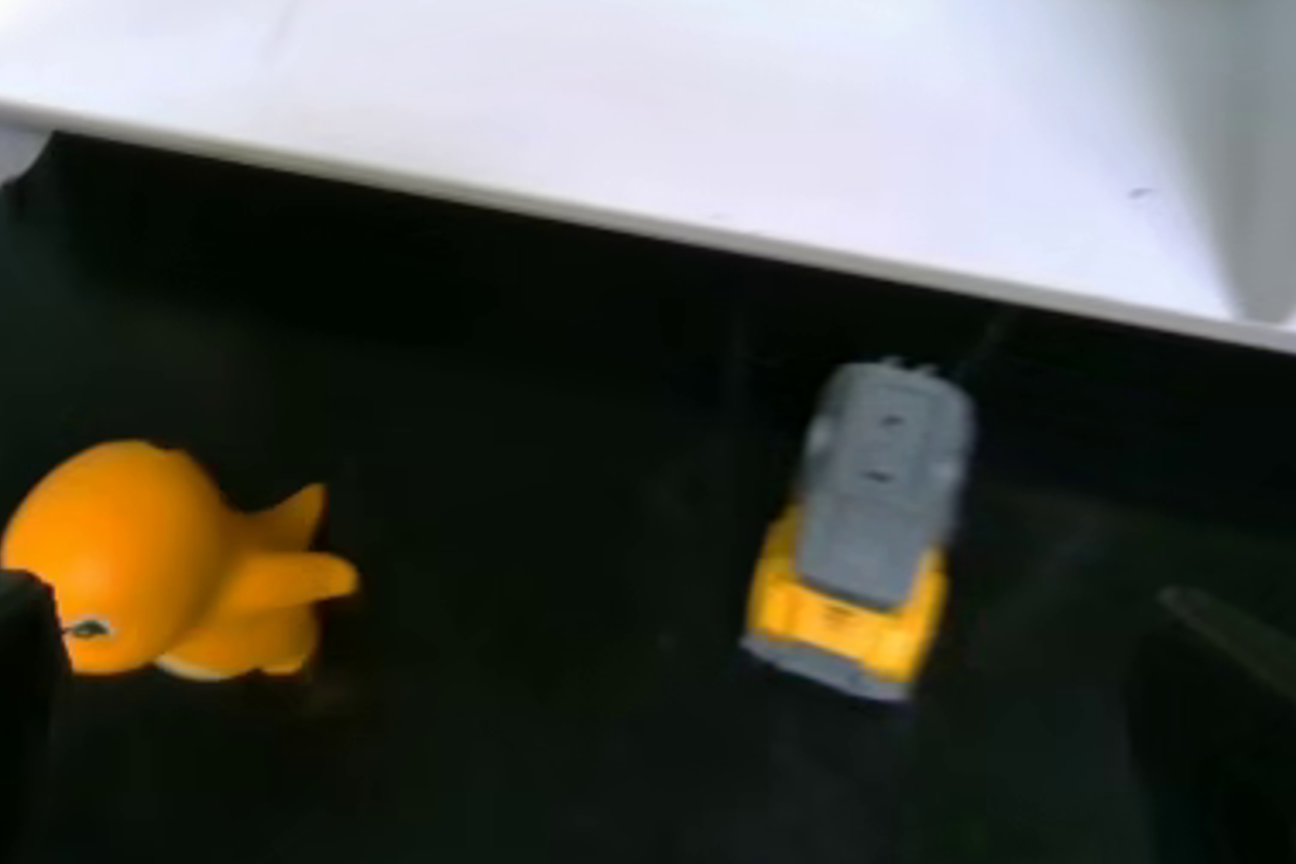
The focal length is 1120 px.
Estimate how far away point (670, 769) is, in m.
0.387
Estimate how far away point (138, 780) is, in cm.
40.7
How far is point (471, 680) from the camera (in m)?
0.411
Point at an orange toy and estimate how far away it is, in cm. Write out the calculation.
Pixel: (186, 581)
Opposite edges: (174, 673), (182, 453)
Span in pixels = √((182 - 174)² + (673 - 453)²) = 220 px
True span ≈ 6.9 cm
Distance = focal length × true span / span in pixels = 1120 × 6.9 / 220 = 35.1 cm
